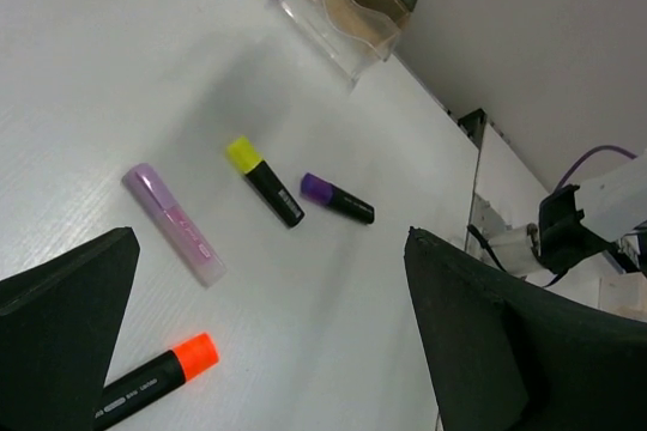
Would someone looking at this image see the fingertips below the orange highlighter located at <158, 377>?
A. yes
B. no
B. no
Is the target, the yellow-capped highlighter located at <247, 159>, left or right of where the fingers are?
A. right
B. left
B. left
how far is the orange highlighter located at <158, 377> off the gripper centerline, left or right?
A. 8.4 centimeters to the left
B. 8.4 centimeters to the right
A. 8.4 centimeters to the left
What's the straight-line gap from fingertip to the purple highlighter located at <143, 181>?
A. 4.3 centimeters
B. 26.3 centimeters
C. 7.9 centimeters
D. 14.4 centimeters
B. 26.3 centimeters
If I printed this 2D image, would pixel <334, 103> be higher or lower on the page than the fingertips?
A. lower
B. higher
B. higher
